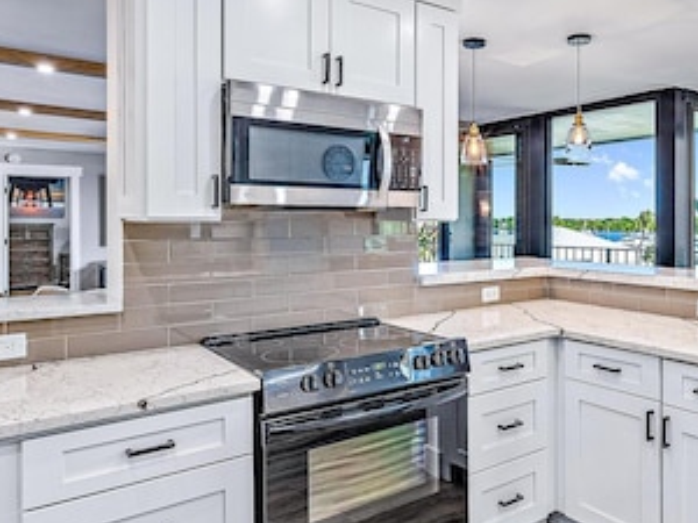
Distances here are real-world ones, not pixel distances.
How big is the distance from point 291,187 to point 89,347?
890 millimetres

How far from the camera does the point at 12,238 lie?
32.1 ft

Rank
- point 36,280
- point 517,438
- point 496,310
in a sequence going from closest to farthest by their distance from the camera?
point 517,438
point 496,310
point 36,280

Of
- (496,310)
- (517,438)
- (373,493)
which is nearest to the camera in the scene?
(373,493)

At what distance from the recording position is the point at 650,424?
2239 millimetres

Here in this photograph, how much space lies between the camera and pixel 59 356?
2388 mm

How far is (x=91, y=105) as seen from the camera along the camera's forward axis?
20.5 feet

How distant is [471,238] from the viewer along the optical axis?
7.05 metres

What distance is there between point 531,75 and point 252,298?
298 centimetres

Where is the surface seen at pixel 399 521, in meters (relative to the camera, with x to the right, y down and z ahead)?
(0.19, 0.89, 2.23)

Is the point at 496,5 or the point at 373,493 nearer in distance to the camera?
the point at 373,493

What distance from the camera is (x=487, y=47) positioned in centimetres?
381

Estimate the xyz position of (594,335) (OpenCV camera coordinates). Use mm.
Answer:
(996, 300, 2451)

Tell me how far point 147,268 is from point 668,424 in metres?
2.00

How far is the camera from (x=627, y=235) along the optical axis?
5.41 metres

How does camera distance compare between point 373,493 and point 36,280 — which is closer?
point 373,493

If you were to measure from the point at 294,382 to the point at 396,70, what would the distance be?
140cm

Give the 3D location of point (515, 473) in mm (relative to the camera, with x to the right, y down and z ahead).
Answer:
(705, 877, 2611)

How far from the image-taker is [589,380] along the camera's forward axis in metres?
2.51

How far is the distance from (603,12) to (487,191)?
388 cm

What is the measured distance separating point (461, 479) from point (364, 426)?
20.1 inches

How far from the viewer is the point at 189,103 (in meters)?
2.31

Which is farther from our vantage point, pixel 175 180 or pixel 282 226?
pixel 282 226
